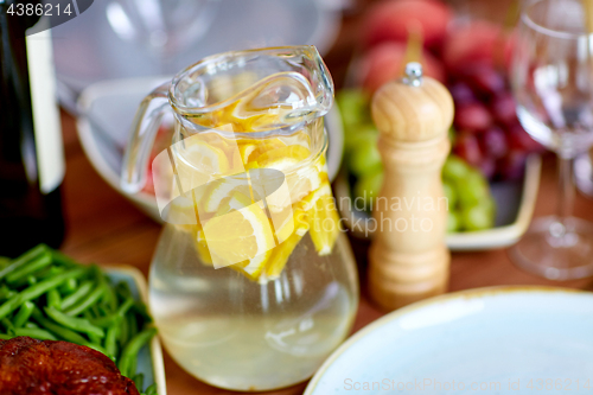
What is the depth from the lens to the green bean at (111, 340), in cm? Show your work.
Edges: (113, 325), (112, 360)
Actual span parallel to the image plane ≈ 2.4 cm
Span in the image = √((113 − 112)² + (360 − 325)²) = 35 px
Focal length ≈ 1210 px
Depth = focal length × actual span / span in the image = 1210 × 2.4 / 35 = 83.0 cm
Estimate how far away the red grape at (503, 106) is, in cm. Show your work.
Edges: (505, 91), (505, 125)
Actual span parallel to the image plane ≈ 3.0 cm
Span in the image = 125 − 91 = 34 px
Depth = focal length × actual span / span in the image = 1210 × 3.0 / 34 = 106.8 cm
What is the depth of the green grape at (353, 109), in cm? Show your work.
Edges: (344, 88), (354, 129)
Actual span parallel to the image plane ≈ 3.8 cm
Span in the image = √((354 − 344)² + (129 − 88)²) = 42 px
Depth = focal length × actual span / span in the image = 1210 × 3.8 / 42 = 109.5 cm
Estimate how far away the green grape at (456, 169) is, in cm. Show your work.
Edges: (442, 168), (471, 168)
Actual span parallel to the image plane ≈ 2.4 cm
Span in the image = 471 − 442 = 29 px
Depth = focal length × actual span / span in the image = 1210 × 2.4 / 29 = 100.1 cm
